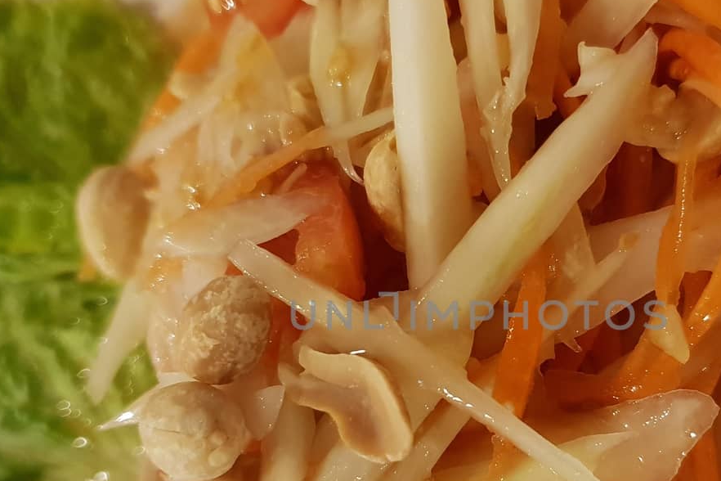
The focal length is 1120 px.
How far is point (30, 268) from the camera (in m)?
0.134
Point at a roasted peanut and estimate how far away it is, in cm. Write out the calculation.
Pixel: (113, 219)
Opposite edges: (113, 167), (115, 280)
Size in the image = √((115 − 113)² + (280 − 167)²) = 113 px
True size ≈ 1.3 cm
Distance = focal length × true size ÷ size in the image = 1120 × 1.3 ÷ 113 = 12.9 cm
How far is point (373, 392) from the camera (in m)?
0.100
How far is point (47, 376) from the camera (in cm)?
13.7
